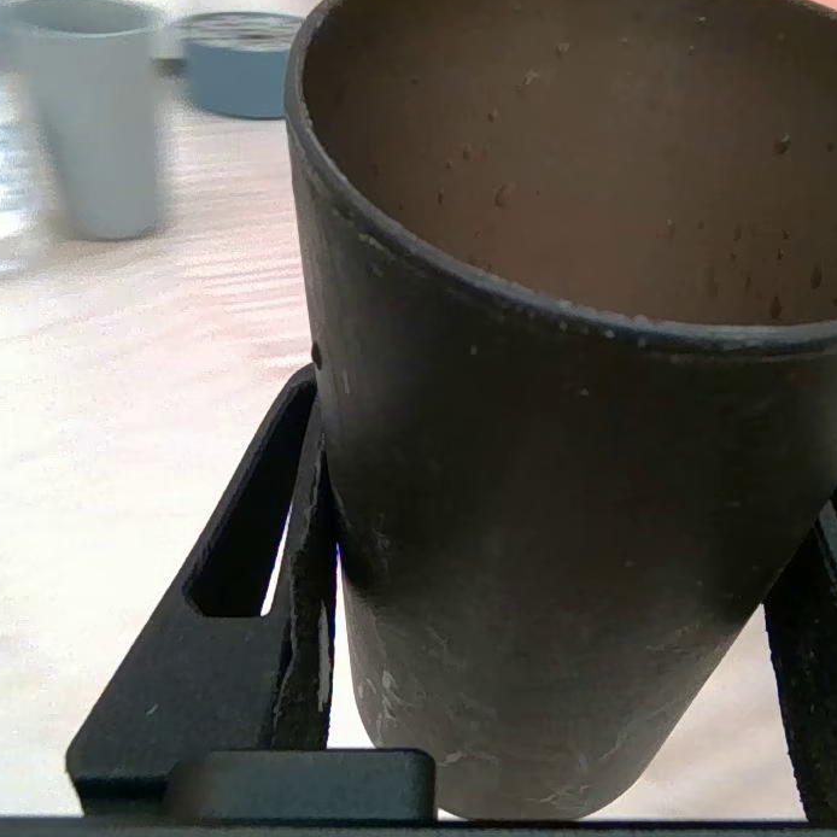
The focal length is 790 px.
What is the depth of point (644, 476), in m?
0.083
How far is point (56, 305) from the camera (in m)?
0.399
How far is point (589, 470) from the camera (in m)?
0.084
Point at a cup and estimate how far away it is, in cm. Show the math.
Pixel: (101, 123)
Edges: (33, 117), (159, 117)
Size in the image = 159 - 33 = 126 px
Real size ≈ 6.3 cm
Distance from the camera = focal length · real size / size in the image = 790 · 6.3 / 126 = 39.5 cm
